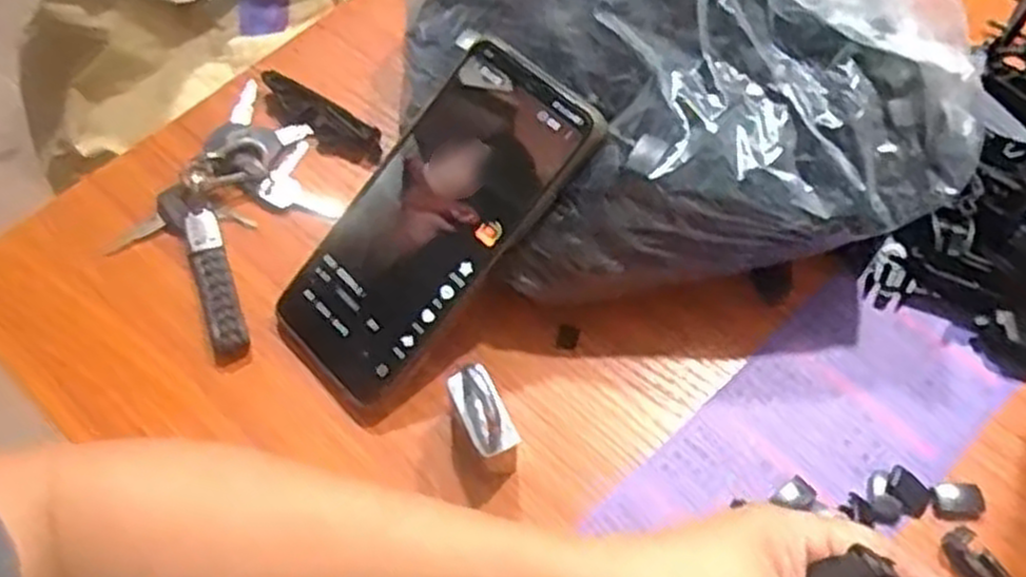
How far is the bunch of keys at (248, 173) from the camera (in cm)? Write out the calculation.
Opposite edges: (254, 80), (219, 362)
Physical size across the view ≈ 14.8 cm
Size in pixels = √((254 - 219)² + (362 - 80)²) = 284 px
Focal length ≈ 840 px
Depth = focal length · physical size / size in pixels = 840 · 14.8 / 284 = 43.8 cm
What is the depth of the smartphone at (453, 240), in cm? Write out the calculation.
Opposite edges: (546, 74), (317, 374)
Physical size across the view ≈ 17.1 cm
Size in pixels = √((546 - 317)² + (374 - 74)²) = 377 px
Depth = focal length · physical size / size in pixels = 840 · 17.1 / 377 = 38.1 cm
